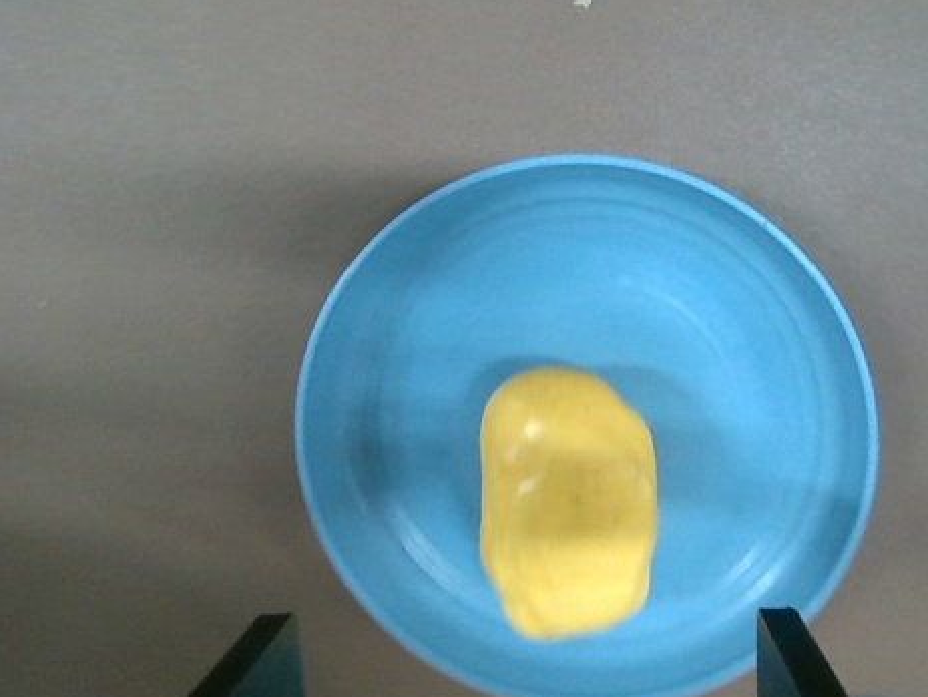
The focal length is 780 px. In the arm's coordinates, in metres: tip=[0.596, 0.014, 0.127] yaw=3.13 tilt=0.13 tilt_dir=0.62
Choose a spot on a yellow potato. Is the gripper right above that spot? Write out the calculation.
Yellow potato: at (569, 462)
Spot straight below the gripper: (571, 484)
Offset right in the picture ~ 0.000 m
Offset up in the picture ~ 0.006 m
Picture right, in the arm's axes = (cos(yaw), sin(yaw)) = (cos(3.13), sin(3.13)) = (-1.000, 0.012)
Picture up, in the arm's axes = (-sin(yaw), cos(yaw)) = (-0.012, -1.000)
Move = offset right * picture right + offset up * picture up = 0.000 * (-1.000, 0.012) + 0.006 * (-0.012, -1.000) = (0.000, -0.006) m
New position = tip + move = (0.596, 0.014) + (0.000, -0.006) = (0.596, 0.008) m
Length of the move = sqrt(0.000**2 + (-0.006)**2) = 0.006 m
Lined up (within 0.02 m)? 0.006 < 0.02, so yes
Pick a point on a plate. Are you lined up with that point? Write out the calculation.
Plate: at (623, 270)
Spot straight below the gripper: (571, 484)
Offset right in the picture ~ 0.015 m
Offset up in the picture ~ 0.063 m
Picture right, in the arm's axes = (cos(yaw), sin(yaw)) = (cos(3.13), sin(3.13)) = (-1.000, 0.012)
Picture up, in the arm's axes = (-sin(yaw), cos(yaw)) = (-0.012, -1.000)
Move = offset right * picture right + offset up * picture up = 0.015 * (-1.000, 0.012) + 0.063 * (-0.012, -1.000) = (-0.016, -0.063) m
New position = tip + move = (0.596, 0.014) + (-0.016, -0.063) = (0.580, -0.049) m
Length of the move = sqrt((-0.016)**2 + (-0.063)**2) = 0.065 m
Lined up (within 0.02 m)? 0.065 >= 0.02, so no
